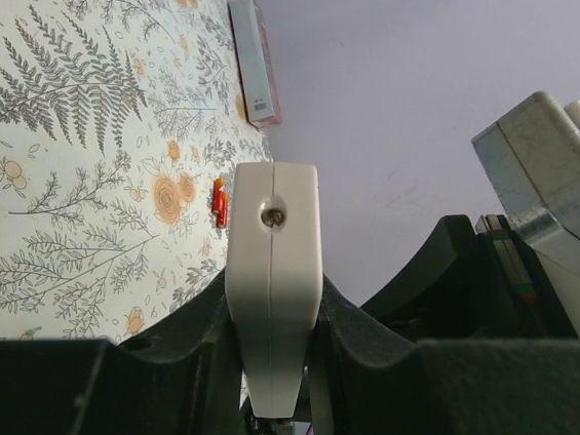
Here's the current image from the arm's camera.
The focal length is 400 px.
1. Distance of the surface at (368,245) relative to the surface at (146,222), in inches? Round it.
20 inches
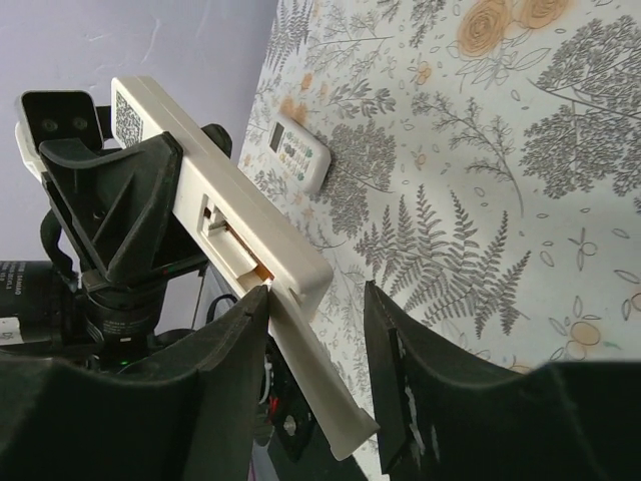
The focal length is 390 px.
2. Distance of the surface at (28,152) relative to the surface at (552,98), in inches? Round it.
13 inches
